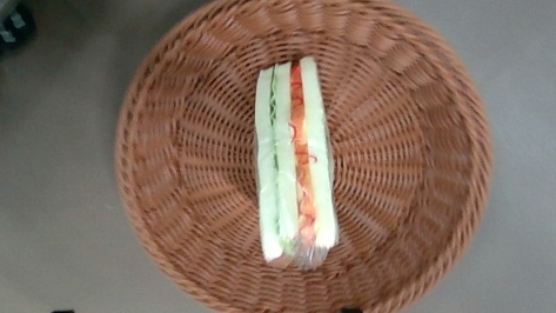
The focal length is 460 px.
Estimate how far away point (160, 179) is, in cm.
39.7
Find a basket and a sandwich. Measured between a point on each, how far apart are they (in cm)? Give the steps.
Basket: at (410, 88), depth: about 37.8 cm
Sandwich: at (295, 165), depth: about 32.8 cm
Gap across the image: about 11.5 cm
Depth gap = 37.8 - 32.8 = 5.0 cm
Straight-line distance = sqrt(gap across the image^2 + depth gap^2) = sqrt(11.5^2 + 5.0^2) = 12.5 cm
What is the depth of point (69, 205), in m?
0.450
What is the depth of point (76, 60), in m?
0.410
